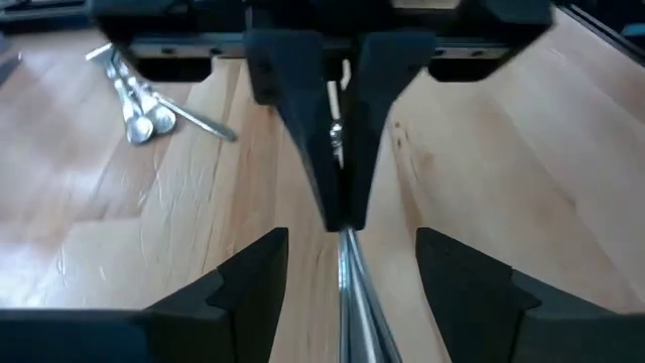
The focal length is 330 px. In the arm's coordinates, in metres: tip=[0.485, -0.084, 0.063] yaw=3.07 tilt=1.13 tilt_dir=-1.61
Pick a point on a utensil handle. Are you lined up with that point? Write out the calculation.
Utensil handle: at (218, 129)
Spot straight below the gripper: (355, 262)
Error right in the image ≈ -0.101 m
Error up in the image ≈ 0.154 m
Image right, in the arm's axes = (cos(yaw), sin(yaw)) = (cos(3.07), sin(3.07)) = (-0.997, 0.072)
Image up, in the arm's axes = (-sin(yaw), cos(yaw)) = (-0.072, -0.997)
Move = error right × image right + error up × image up = -0.101 × (-0.997, 0.072) + 0.154 × (-0.072, -0.997) = (0.090, -0.161) m
Target = tip + move = (0.485, -0.084) + (0.090, -0.161) = (0.575, -0.245) m
Length of the move = √(0.090² + (-0.161)²) = 0.184 m
Lined up (within 0.02 m)? 0.184 ≥ 0.02, so no
